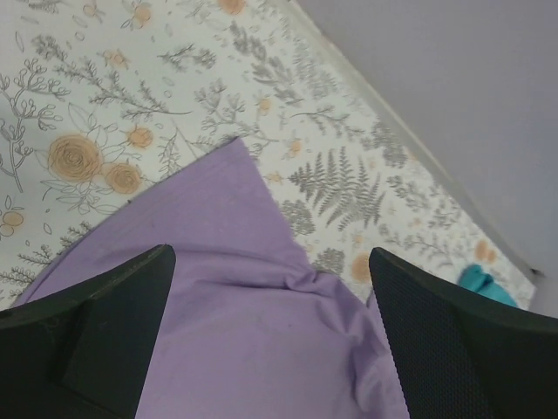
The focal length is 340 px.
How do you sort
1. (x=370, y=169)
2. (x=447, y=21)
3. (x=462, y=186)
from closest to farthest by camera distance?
(x=447, y=21) < (x=370, y=169) < (x=462, y=186)

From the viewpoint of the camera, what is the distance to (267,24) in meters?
0.36

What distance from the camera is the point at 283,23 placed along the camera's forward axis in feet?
1.20

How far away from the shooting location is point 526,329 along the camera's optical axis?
0.06m

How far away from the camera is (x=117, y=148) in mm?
297

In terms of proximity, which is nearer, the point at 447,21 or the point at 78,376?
the point at 78,376

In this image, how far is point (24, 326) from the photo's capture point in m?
0.06

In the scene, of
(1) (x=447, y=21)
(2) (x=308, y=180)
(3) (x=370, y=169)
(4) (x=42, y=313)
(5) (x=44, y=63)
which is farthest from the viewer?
(3) (x=370, y=169)

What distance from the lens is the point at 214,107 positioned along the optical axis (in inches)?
13.24

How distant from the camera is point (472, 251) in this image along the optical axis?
0.59m

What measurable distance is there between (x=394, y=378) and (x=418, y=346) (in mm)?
463

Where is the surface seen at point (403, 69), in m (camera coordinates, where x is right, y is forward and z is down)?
(0.151, 0.390, -0.165)

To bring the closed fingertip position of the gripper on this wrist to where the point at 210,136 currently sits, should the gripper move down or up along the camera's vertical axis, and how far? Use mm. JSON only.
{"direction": "up", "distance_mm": 93}

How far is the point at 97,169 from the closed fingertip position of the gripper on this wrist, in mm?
212

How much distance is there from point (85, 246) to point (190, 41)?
0.686 feet

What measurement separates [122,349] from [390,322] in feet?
0.30

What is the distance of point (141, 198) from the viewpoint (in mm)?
311

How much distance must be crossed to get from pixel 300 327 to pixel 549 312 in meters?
0.67

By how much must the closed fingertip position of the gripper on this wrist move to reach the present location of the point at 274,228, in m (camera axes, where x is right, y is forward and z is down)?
(0.004, 0.236, -0.001)

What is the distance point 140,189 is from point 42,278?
0.11 metres

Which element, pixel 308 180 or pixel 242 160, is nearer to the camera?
pixel 242 160

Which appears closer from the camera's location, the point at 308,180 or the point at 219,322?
the point at 219,322

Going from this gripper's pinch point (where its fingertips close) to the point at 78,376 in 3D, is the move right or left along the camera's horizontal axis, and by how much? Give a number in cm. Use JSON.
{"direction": "left", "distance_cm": 4.4}

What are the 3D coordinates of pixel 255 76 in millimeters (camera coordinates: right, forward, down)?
(-17, 355, -142)

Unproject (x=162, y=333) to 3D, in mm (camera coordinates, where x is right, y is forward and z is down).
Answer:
(-107, 334, 118)

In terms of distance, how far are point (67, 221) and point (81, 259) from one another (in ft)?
0.11

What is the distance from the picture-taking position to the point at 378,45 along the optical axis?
37.7 cm
